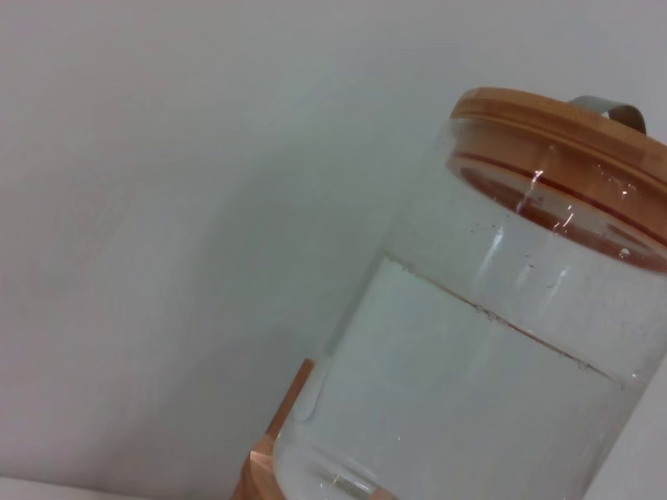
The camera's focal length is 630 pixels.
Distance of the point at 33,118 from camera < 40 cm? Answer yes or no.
yes

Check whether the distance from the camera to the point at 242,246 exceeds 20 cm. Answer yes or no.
yes

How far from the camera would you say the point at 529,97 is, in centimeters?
27.1

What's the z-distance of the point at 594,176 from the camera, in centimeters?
25.8

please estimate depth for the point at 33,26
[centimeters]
32.7

